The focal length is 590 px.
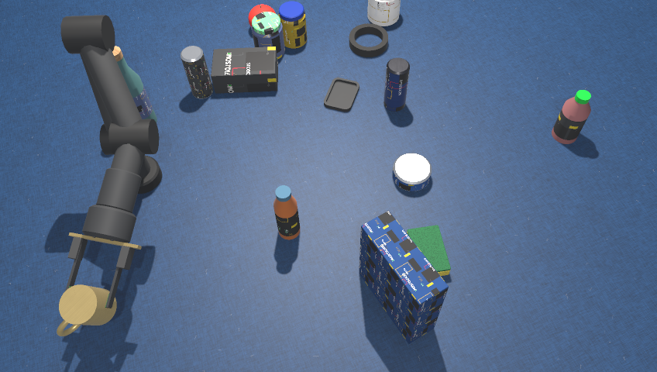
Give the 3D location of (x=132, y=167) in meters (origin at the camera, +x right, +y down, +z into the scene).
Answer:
(-0.352, -0.034, 1.058)

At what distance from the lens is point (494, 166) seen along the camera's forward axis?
1332 millimetres

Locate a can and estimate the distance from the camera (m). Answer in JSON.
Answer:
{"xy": [411, 172], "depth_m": 1.286}

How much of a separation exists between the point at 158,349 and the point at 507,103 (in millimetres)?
971

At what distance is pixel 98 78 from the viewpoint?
104.8 centimetres

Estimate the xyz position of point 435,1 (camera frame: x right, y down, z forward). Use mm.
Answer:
(299, -516, 1645)

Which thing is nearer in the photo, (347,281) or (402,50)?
(347,281)

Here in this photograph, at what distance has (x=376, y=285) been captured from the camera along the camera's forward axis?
44.17 inches

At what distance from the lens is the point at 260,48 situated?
147.1 cm

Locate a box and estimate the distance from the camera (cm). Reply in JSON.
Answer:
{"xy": [400, 277], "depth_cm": 97.4}

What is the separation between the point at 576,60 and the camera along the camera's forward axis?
59.36 inches

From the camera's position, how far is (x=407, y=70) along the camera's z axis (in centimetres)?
132.3

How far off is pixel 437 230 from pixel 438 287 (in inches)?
10.46

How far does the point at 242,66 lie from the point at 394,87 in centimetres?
37.8

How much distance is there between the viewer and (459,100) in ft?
4.734

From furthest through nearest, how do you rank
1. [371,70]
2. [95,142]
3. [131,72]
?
[371,70] > [95,142] > [131,72]

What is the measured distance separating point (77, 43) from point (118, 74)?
8.5 cm

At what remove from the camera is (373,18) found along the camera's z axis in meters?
1.577

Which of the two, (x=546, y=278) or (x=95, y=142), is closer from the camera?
(x=546, y=278)
